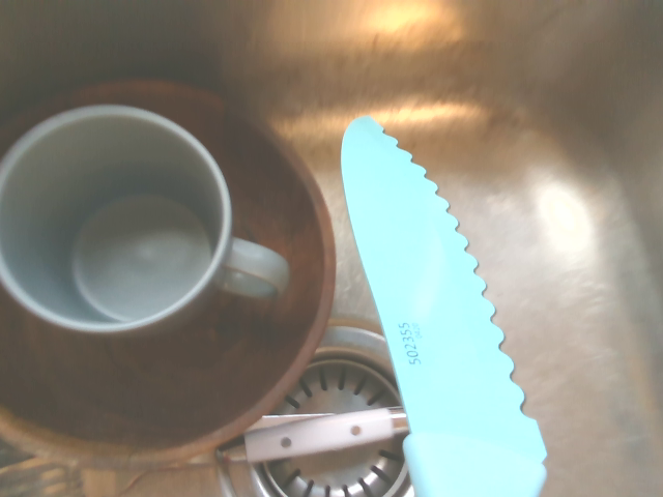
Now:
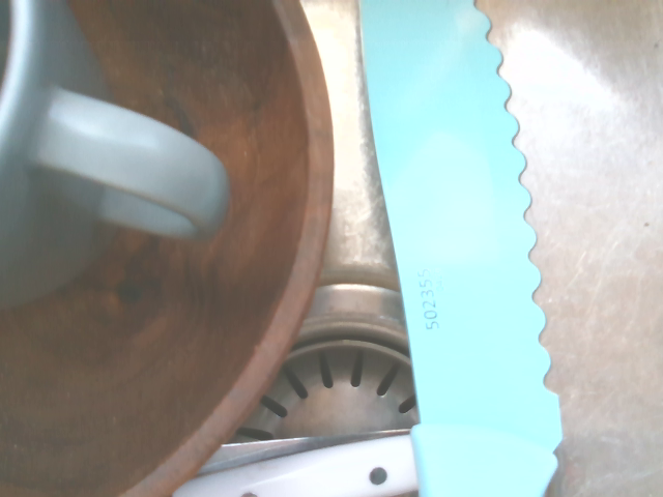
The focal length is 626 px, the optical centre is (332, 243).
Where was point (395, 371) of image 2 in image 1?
[364, 377]
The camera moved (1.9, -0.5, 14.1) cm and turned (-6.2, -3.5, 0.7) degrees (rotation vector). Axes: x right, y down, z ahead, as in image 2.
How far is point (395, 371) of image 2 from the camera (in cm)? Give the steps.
In image 1: (364, 377)
Lens distortion: small
Without the rotation = (364, 377) rotated by (6.2, 3.5, -0.7) degrees = (403, 307)
Shift in y = 307 - 371 = -64 px
Pixels from centre = 307 - 243 = 64 px
Depth = (focal length * move down - pixels from centre * move ahead) / shift = (626 * (-0.5) - 64 * 14.1) / (-64) = (-313 - 902.4) / (-64) = -1215.4 / (-64) = 19.0 cm
